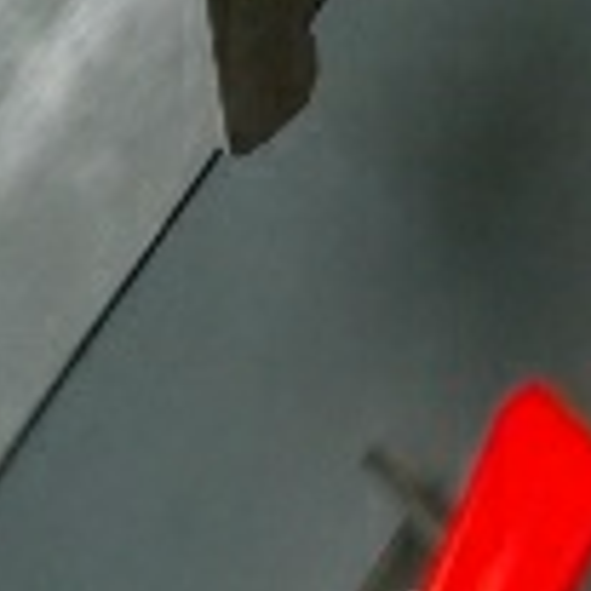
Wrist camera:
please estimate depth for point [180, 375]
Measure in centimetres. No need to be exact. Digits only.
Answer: 43
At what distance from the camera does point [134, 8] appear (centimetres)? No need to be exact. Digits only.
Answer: 44
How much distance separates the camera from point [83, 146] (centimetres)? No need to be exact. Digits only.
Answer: 44
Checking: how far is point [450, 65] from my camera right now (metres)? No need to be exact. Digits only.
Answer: 0.42
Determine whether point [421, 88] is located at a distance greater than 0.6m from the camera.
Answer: No.
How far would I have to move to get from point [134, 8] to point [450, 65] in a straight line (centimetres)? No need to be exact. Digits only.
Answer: 15
